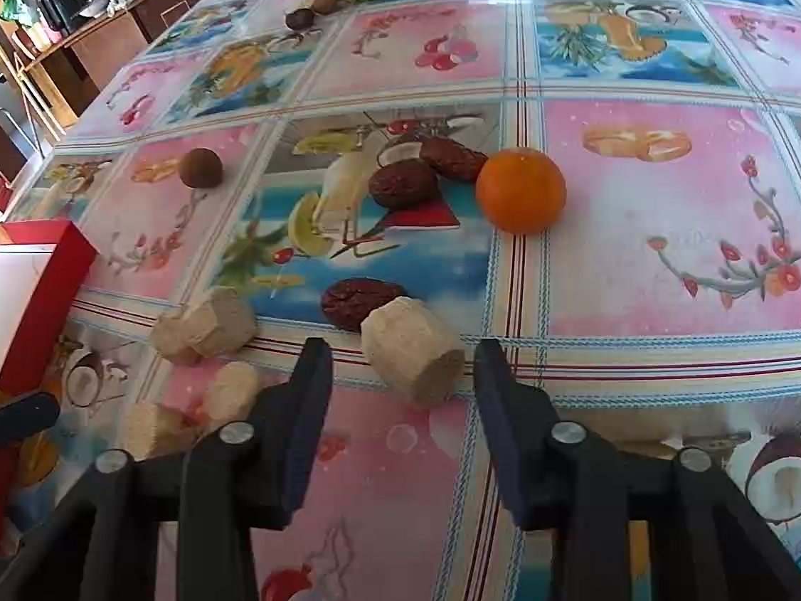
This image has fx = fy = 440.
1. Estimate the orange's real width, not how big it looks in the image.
1.3 inches
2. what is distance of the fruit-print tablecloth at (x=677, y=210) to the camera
5.9 inches
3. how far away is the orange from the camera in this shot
5.8 inches
